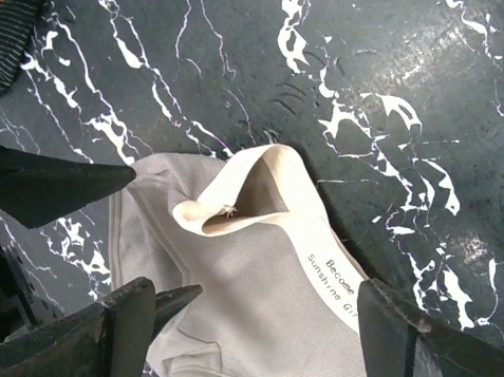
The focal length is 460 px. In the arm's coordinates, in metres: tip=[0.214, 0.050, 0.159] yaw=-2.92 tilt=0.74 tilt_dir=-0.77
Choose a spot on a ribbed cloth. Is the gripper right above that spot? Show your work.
Ribbed cloth: at (256, 355)
Where the gripper would land: (371, 204)
Gap right in the picture ≈ -0.080 m
Gap up in the picture ≈ -0.121 m
Picture right, in the arm's axes = (cos(yaw), sin(yaw)) = (cos(-2.92), sin(-2.92)) = (-0.976, -0.220)
Picture up, in the arm's axes = (-sin(yaw), cos(yaw)) = (0.220, -0.976)
Move = gap right * picture right + gap up * picture up = -0.080 * (-0.976, -0.220) + (-0.121) * (0.220, -0.976) = (0.051, 0.136) m
New position = tip + move = (0.214, 0.050) + (0.051, 0.136) = (0.265, 0.186) m
Length of the move = sqrt(0.051^2 + 0.136^2) = 0.145 m
Lined up (within 0.02 m)? 0.145 >= 0.02, so no
